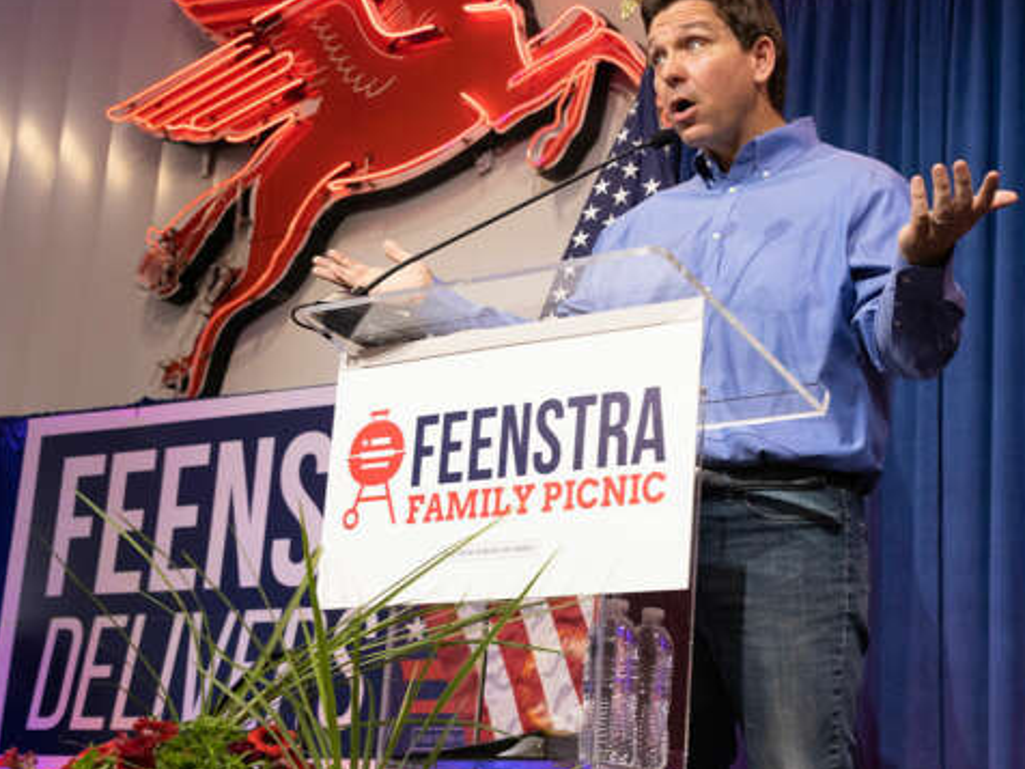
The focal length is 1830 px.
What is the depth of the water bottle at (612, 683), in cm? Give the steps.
Endpoints: (614, 596), (611, 768)
Real size ≈ 16.6 cm
Size in the image = √((614 − 611)² + (768 − 596)²) = 172 px
Distance = focal length × real size / size in the image = 1830 × 16.6 / 172 = 176.6 cm
